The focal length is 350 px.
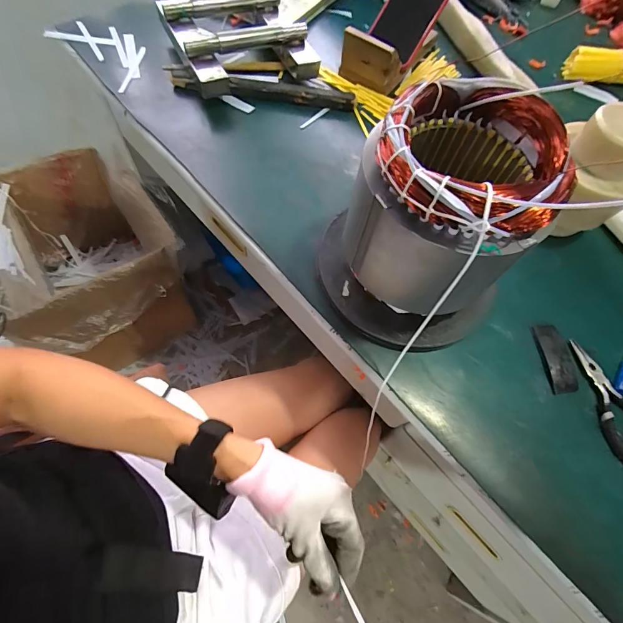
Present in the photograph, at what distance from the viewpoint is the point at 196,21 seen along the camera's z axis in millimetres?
513

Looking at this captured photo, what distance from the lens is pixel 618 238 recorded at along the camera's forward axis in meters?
0.42

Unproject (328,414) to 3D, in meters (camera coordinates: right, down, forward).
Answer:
(0.026, 0.164, 0.563)

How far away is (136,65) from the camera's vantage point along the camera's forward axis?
1.696 feet

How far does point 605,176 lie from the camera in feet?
1.22

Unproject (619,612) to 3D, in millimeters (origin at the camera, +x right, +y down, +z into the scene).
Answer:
(242, 236, 278)

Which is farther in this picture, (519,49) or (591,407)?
(519,49)

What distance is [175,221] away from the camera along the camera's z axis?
87.8 centimetres

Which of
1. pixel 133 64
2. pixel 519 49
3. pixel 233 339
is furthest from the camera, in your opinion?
pixel 233 339

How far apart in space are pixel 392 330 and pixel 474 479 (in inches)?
6.07

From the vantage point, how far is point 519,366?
360 mm

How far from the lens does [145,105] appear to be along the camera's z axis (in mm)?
486

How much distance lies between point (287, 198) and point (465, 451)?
0.34m

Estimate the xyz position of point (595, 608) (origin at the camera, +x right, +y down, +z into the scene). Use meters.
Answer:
(0.225, 0.236, 0.281)

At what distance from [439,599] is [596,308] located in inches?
32.73

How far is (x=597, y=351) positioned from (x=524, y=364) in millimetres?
83

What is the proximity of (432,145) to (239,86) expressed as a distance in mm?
321

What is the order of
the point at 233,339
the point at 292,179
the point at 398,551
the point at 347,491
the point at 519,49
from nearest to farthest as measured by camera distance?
the point at 347,491
the point at 292,179
the point at 519,49
the point at 398,551
the point at 233,339

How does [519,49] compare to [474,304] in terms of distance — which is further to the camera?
[519,49]

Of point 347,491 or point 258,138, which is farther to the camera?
point 258,138

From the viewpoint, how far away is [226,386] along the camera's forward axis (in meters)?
0.53

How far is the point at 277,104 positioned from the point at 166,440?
1.510ft

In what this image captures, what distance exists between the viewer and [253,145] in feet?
1.55
